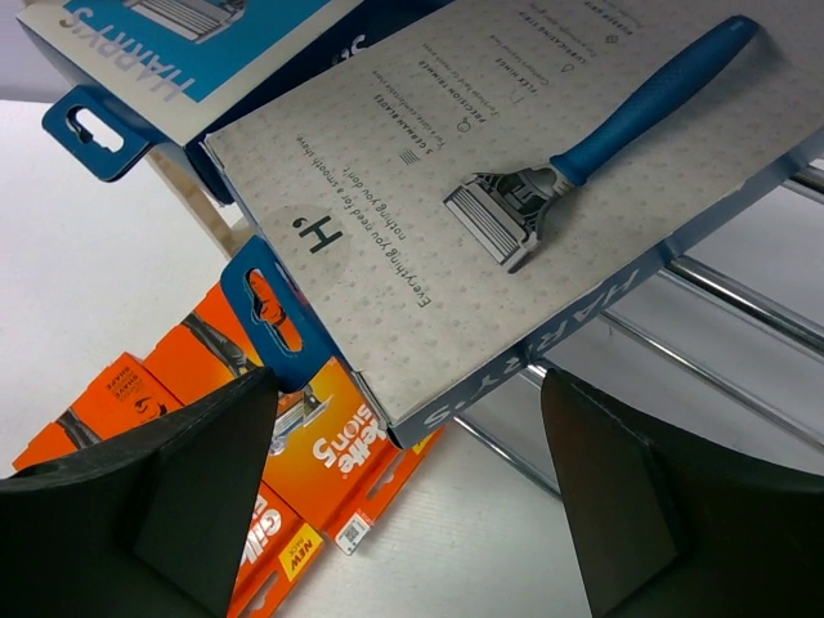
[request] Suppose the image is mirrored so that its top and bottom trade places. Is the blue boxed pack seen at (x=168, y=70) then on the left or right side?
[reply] left
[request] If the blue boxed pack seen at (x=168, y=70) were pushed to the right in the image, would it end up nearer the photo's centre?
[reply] yes
